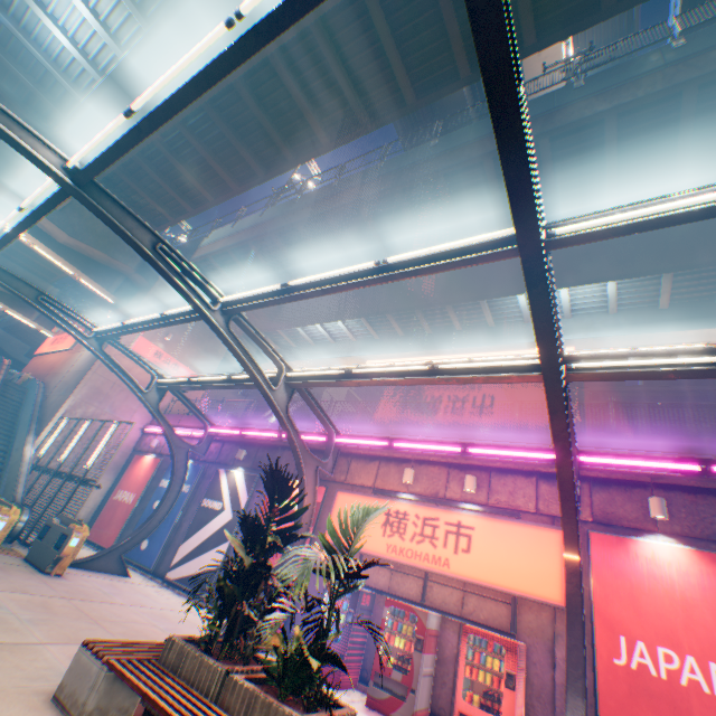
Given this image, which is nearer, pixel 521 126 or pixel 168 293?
pixel 521 126

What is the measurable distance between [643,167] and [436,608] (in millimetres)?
14602

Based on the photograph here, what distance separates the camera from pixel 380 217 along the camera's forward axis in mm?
15906

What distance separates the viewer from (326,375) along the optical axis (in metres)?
10.0

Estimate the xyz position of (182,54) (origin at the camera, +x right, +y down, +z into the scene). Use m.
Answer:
(-5.30, -9.20, 10.84)

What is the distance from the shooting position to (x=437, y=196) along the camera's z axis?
47.2 ft

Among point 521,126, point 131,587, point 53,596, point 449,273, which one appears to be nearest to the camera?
point 521,126

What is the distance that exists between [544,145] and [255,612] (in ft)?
47.5

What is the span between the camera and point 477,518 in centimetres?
951

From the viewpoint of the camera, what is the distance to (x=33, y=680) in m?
4.69

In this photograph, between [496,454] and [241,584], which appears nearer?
[241,584]

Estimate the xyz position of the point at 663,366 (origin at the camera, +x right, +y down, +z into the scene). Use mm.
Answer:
(5145, 141, 6020)

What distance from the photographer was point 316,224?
1717 cm

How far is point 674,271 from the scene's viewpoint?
40.7 feet

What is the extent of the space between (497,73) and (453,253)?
2.65 metres

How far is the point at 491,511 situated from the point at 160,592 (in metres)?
11.4

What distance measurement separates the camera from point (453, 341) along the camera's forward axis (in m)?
19.7

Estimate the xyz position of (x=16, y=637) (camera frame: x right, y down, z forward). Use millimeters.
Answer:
(-5475, 4471, 5734)

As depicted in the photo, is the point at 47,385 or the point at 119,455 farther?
the point at 47,385

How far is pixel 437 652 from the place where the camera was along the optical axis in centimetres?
853

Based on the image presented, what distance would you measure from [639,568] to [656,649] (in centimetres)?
135

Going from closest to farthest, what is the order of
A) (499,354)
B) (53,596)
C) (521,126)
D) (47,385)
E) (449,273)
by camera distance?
1. (521,126)
2. (53,596)
3. (449,273)
4. (499,354)
5. (47,385)

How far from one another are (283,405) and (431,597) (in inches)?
252
